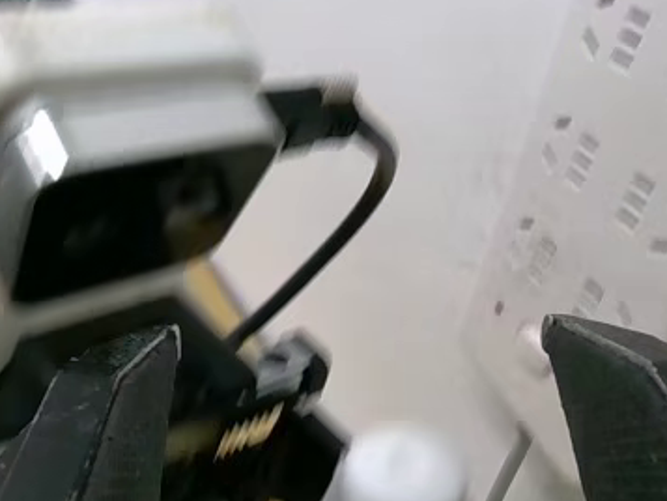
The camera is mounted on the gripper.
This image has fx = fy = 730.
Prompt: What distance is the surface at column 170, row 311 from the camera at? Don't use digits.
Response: one hundred fifty-three millimetres

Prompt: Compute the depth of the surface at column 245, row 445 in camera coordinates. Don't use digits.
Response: one hundred sixty-three millimetres

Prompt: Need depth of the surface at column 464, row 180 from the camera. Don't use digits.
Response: three hundred forty-six millimetres

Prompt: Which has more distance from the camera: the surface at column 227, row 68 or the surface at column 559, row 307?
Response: the surface at column 559, row 307

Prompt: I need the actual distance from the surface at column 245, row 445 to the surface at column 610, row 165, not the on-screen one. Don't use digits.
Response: one hundred forty-eight millimetres

